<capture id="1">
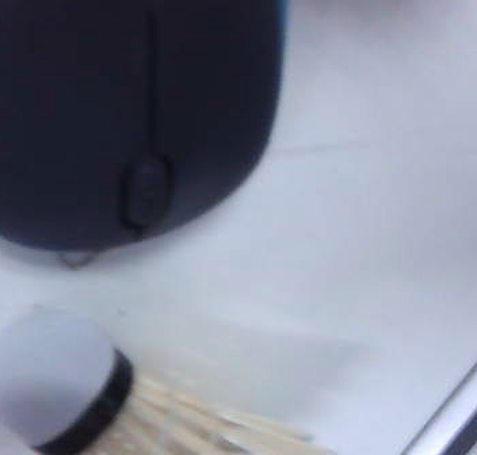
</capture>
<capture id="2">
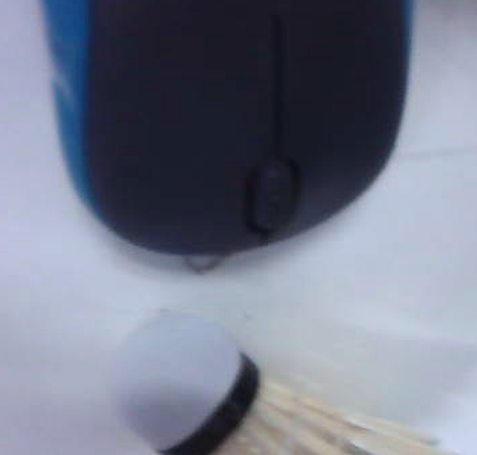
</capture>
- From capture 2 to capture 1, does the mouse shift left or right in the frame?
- Left
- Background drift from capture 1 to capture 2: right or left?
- Right
